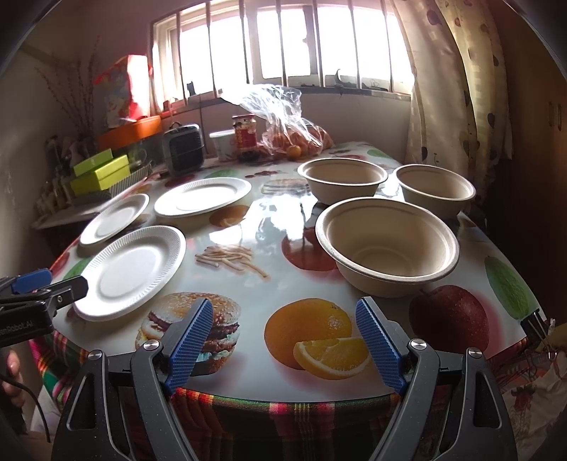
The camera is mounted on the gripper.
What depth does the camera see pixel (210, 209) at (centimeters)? 29.3
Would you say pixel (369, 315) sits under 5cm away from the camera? No
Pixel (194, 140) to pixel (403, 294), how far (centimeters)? 59.8
